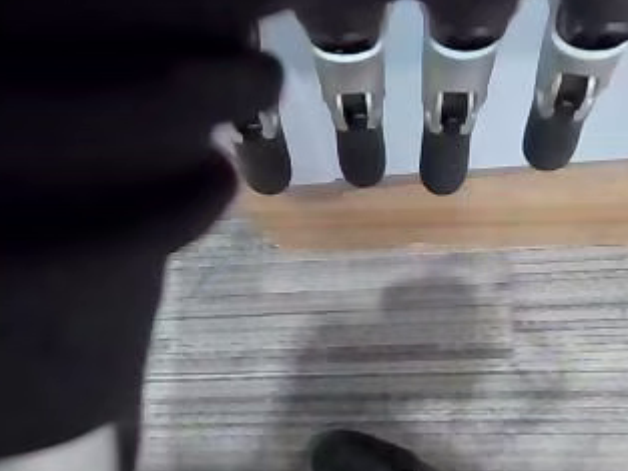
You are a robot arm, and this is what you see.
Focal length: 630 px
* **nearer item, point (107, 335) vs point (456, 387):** Point (107, 335).
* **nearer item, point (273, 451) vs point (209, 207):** Point (209, 207).
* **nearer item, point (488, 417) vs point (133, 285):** Point (133, 285).
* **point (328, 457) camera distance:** 57.1 cm.
